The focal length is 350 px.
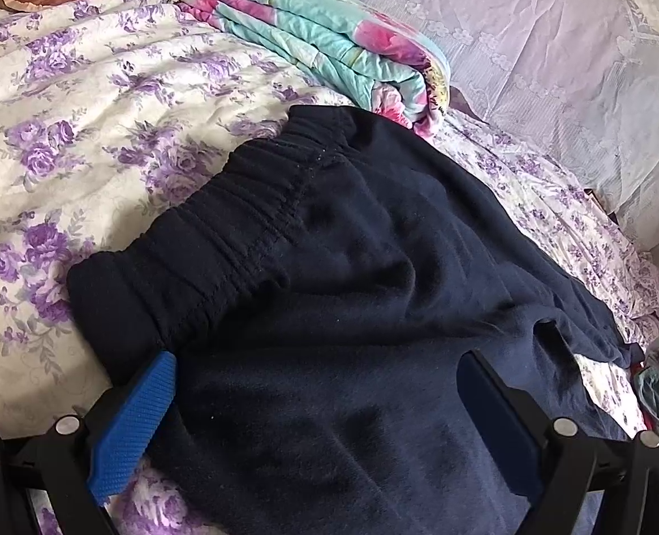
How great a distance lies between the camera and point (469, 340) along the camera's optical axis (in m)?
0.170

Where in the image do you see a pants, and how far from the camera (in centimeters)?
(375,340), 14.7 centimeters

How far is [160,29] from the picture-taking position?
279 mm

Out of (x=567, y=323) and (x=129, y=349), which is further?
(x=567, y=323)

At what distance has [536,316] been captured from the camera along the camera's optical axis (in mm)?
253

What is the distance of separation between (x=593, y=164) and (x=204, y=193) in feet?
2.990

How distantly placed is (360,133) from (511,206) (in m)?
0.428

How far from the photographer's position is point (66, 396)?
7.6cm

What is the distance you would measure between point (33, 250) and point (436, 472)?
0.177 metres

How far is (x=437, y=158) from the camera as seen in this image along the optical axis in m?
0.301

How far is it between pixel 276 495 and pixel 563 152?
0.910m

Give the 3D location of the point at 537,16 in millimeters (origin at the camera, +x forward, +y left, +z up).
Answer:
(537, -490, 571)

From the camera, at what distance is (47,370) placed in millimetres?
76

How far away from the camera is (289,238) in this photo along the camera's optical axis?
15.0 cm

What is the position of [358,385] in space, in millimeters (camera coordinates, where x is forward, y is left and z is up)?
(124, -11, -44)

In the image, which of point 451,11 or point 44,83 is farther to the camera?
point 451,11

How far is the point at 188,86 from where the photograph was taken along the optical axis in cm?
22.6
